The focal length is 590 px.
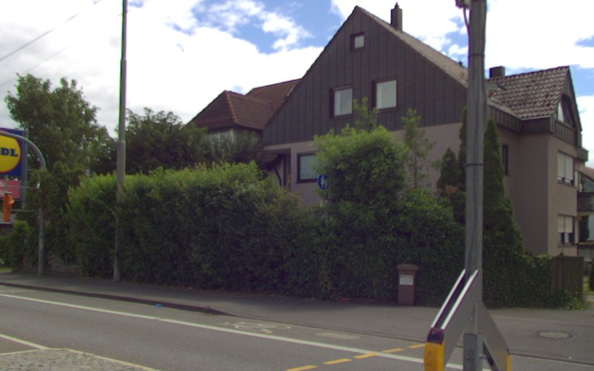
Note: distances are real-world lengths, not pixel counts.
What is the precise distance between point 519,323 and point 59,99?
29.8m

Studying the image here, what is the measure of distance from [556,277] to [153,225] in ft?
36.9

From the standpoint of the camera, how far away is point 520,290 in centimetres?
1420

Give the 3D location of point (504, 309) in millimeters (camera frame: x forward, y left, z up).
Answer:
(12911, -4534, -2650)

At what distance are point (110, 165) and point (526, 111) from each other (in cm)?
1790

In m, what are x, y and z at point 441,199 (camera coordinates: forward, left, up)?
(14.61, -3.56, -0.36)

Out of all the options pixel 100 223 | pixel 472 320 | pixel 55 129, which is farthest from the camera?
pixel 55 129

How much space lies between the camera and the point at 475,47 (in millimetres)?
2805

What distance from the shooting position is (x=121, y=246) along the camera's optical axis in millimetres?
19199

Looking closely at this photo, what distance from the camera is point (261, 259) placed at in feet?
50.2

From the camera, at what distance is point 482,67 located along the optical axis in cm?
281

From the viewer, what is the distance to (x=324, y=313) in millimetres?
12192

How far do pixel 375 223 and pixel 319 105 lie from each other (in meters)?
14.4

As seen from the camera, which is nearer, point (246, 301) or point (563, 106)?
point (246, 301)

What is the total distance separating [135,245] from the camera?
18.7 meters

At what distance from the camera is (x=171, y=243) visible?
17361 millimetres

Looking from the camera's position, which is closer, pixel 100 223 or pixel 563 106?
pixel 100 223

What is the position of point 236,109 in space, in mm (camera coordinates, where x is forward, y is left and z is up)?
(32075, 3253, 3909)

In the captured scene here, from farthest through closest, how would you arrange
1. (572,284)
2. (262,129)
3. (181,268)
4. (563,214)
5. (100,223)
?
(262,129) → (563,214) → (100,223) → (181,268) → (572,284)

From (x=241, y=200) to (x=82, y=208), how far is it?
7.81 metres

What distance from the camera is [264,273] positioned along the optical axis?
49.8ft

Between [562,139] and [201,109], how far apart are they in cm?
1853

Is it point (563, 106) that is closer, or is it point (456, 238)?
point (456, 238)
